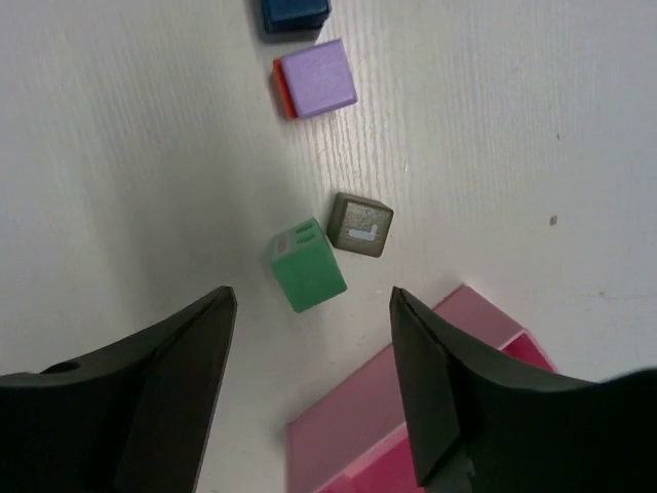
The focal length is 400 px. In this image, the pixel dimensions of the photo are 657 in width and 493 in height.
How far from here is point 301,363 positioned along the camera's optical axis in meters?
0.278

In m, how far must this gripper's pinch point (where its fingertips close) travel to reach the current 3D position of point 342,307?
0.124

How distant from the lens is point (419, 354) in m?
0.108

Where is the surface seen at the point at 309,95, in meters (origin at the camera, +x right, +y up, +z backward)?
(-0.009, 0.075, -0.190)

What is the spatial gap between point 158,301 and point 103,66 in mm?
138

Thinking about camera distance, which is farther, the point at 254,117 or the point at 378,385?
the point at 378,385

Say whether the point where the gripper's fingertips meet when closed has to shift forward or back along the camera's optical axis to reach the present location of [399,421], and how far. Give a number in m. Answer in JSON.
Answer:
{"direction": "forward", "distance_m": 0.069}

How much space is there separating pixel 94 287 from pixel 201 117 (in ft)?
0.405

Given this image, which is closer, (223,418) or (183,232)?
(183,232)

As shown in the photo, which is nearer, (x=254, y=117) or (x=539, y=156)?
(x=254, y=117)

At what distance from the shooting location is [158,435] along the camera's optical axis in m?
0.087

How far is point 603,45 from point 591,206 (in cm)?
10.1

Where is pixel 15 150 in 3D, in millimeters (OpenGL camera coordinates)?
(-174, 57, -221)

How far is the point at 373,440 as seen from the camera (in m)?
0.221

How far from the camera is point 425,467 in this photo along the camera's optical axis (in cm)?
10.1

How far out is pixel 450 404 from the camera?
8.2 cm

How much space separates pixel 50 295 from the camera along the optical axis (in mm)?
245

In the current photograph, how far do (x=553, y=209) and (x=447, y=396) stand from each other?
234mm

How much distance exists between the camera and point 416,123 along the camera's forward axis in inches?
9.60

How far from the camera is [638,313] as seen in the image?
302mm

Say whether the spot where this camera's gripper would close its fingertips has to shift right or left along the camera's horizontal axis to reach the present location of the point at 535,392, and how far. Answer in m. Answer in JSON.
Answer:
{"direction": "right", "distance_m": 0.032}

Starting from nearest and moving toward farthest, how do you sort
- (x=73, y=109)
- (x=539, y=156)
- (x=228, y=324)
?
(x=228, y=324) → (x=73, y=109) → (x=539, y=156)

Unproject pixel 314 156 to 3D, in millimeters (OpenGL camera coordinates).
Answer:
(-9, 58, -242)

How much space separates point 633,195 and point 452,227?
5.20 inches

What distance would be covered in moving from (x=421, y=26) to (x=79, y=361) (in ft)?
0.776

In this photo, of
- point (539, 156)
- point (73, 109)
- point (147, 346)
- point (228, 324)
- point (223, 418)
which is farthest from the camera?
point (223, 418)

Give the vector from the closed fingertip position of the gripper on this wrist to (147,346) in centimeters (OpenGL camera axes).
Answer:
(-3.4, -0.5, 6.0)
